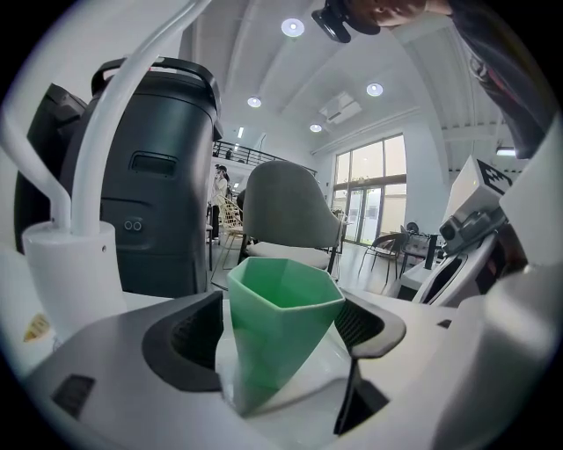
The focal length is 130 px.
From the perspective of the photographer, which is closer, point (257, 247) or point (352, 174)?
point (257, 247)

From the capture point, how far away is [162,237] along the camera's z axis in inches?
11.06

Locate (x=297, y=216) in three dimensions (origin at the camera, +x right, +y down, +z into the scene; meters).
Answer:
(0.056, -0.031, 0.428)

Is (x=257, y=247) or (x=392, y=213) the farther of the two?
(x=392, y=213)

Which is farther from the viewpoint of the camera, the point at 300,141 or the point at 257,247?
the point at 300,141

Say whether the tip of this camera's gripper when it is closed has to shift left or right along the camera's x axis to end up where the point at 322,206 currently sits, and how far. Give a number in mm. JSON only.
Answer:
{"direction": "right", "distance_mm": 132}

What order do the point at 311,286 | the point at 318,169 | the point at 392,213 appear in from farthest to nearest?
the point at 318,169
the point at 392,213
the point at 311,286

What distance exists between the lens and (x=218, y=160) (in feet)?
15.617

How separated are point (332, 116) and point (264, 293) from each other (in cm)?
582.0

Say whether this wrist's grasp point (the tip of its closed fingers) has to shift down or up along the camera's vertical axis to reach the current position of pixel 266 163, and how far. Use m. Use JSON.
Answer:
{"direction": "up", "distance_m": 0.255}

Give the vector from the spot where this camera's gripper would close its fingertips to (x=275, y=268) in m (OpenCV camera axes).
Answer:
(-0.012, -0.015, 0.005)

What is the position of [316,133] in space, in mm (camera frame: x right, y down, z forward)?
(1759, -4590, 5647)

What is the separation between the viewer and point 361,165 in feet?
15.265

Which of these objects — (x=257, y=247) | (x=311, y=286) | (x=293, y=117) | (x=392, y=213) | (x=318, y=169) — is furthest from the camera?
(x=318, y=169)

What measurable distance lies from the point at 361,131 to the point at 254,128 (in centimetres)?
430.7

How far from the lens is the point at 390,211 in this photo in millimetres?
3689

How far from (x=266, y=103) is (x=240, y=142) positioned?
1.986 metres

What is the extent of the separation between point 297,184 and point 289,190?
0.102ft

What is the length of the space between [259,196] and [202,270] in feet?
1.153

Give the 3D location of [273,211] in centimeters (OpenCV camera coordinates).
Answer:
(-2.5, -4.9, 44.0)

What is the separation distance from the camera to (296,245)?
451 millimetres

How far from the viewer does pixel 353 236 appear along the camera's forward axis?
192.50 inches

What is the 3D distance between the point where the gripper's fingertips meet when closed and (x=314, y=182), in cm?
35.7

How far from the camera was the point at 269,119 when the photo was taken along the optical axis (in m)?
4.764

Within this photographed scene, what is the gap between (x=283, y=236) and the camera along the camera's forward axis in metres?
0.449

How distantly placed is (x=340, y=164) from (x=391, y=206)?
3002 mm

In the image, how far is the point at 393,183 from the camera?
3.548 m
